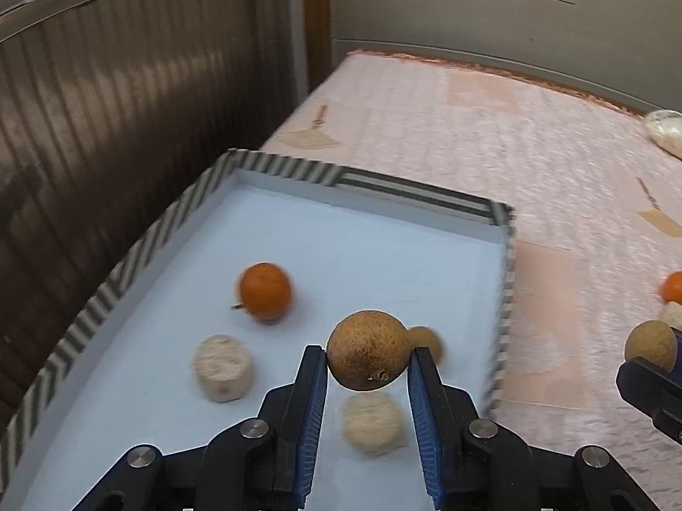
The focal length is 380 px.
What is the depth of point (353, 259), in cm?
25.4
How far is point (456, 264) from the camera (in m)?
0.25
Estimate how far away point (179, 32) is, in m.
0.35
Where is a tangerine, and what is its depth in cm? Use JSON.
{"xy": [677, 288], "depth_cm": 22.0}
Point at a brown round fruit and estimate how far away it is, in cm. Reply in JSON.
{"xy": [368, 349], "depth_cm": 11.3}
